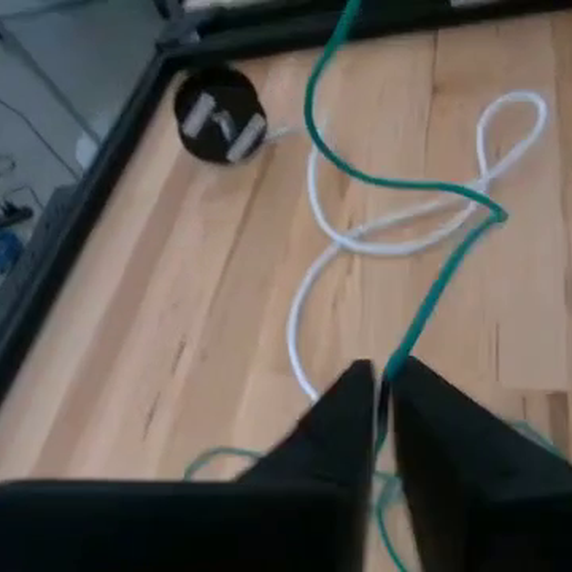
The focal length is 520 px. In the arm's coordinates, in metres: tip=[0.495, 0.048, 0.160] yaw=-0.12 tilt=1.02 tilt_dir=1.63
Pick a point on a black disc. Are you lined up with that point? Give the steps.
Black disc: pixel (218, 108)
Going straight down, the gripper lands at: (459, 535)
Gap right in the picture ≈ -0.132 m
Gap up in the picture ≈ 0.285 m
Picture right, in the arm's axes = (cos(yaw), sin(yaw)) = (cos(-0.12), sin(-0.12)) = (0.993, -0.120)
Picture up, in the arm's axes = (-sin(yaw), cos(yaw)) = (0.120, 0.993)
Move = gap right × picture right + gap up × picture up = -0.132 × (0.993, -0.120) + 0.285 × (0.120, 0.993) = (-0.097, 0.299) m
New position = tip + move = (0.495, 0.048) + (-0.097, 0.299) = (0.398, 0.347) m
Distance to move = √((-0.097)² + 0.299²) = 0.314 m
Lined up (within 0.02 m)? 0.314 ≥ 0.02, so no
